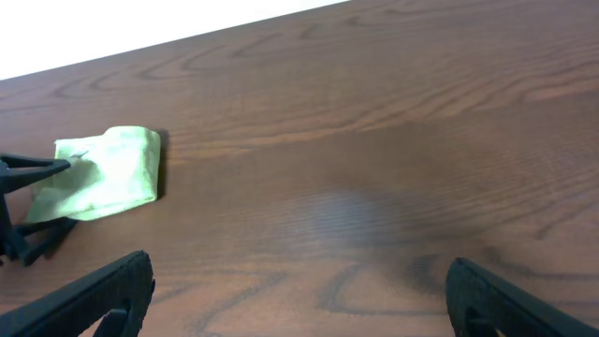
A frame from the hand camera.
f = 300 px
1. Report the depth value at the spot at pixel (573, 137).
14.0 in
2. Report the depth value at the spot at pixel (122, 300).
3.1 in
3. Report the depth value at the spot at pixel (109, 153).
16.5 in
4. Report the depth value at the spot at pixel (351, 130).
16.7 in
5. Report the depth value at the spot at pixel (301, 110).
18.3 in
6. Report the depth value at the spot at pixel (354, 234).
13.4 in
